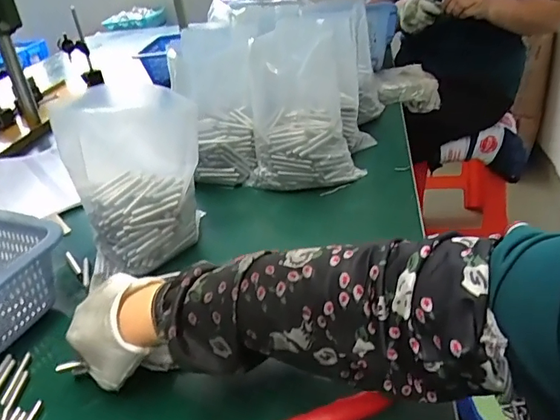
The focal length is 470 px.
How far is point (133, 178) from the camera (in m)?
0.503
